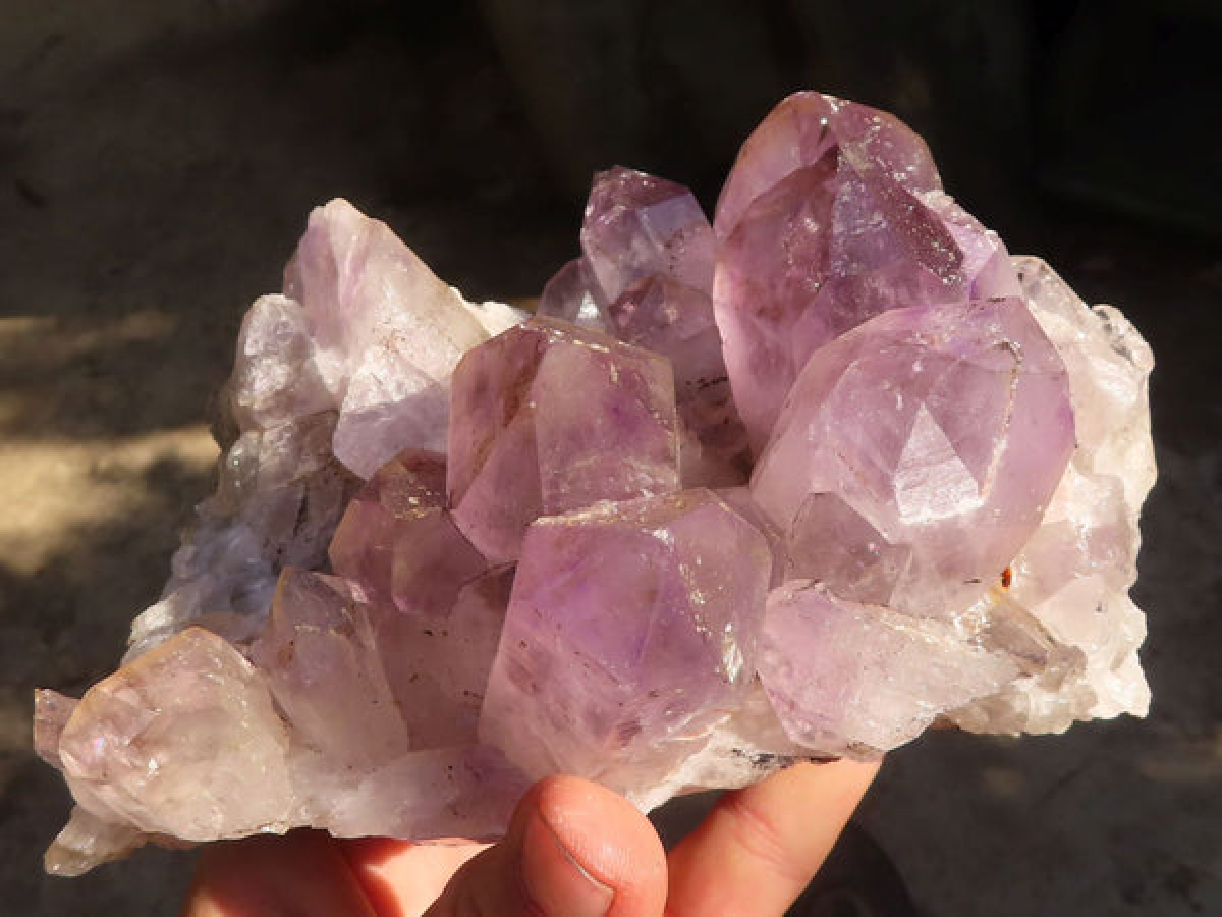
(1) Can you tell how far the mineral specimen seen at column 638, row 516 is from the camera in centimetres? No need to be exact.
Solution: 27cm
(2) Let me know the length of the mineral specimen seen at column 638, row 516. In centimetres, please. No need to be exact.
Solution: 16cm
